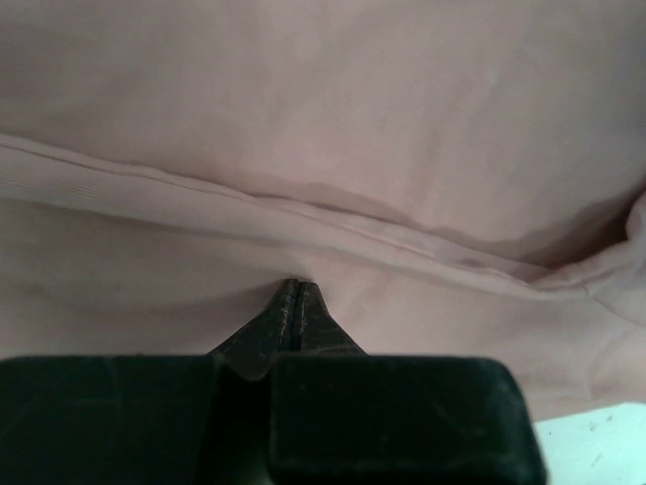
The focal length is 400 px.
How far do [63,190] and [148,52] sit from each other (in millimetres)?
45

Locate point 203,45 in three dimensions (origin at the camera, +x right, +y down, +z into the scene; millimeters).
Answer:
(-31, -55, 109)

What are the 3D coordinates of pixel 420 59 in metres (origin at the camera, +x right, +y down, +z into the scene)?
(0.035, -0.062, 0.131)

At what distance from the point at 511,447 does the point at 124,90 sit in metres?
0.117

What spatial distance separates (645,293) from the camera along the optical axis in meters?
0.219

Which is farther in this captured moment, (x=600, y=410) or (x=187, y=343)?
(x=600, y=410)

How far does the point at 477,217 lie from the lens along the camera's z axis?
0.549 ft

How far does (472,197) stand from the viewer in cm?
16.2

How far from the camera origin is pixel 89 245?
120 mm

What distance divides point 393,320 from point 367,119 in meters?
0.087

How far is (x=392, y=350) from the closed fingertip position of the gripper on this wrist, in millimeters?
60

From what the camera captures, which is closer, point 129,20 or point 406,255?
point 129,20

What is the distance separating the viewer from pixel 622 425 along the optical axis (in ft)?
1.029

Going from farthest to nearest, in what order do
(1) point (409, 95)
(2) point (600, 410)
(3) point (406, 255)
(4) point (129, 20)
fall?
(2) point (600, 410) → (3) point (406, 255) → (1) point (409, 95) → (4) point (129, 20)

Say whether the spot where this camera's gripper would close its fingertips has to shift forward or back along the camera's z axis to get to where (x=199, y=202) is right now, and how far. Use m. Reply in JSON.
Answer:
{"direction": "back", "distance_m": 0.027}

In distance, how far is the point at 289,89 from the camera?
0.121 m

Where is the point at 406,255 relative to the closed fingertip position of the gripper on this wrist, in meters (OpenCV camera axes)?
(0.041, -0.013, 0.006)

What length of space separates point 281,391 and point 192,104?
10.0 centimetres

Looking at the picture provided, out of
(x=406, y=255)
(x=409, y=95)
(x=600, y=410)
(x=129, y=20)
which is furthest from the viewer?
(x=600, y=410)

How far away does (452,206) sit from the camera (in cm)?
16.1

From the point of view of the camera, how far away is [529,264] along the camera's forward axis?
0.619ft

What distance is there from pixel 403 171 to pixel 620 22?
103mm

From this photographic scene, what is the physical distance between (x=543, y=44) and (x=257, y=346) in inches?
5.83

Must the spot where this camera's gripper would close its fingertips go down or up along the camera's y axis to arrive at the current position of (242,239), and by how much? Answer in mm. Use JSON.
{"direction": "up", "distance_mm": 19}

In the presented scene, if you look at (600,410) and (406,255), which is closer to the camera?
(406,255)

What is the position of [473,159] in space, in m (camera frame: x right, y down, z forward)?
(0.062, -0.034, 0.154)

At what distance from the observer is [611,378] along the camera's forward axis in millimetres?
249
